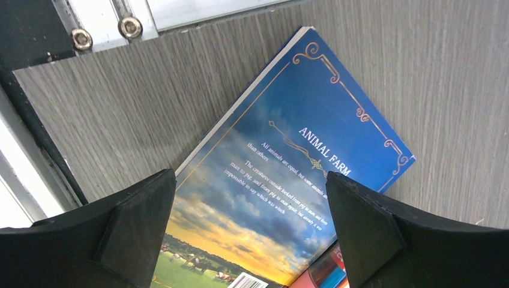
(1) How far is it from the fingertips to the blue book @ (289,162)? Roughly is fine. Spell it out.
Solution: Four centimetres
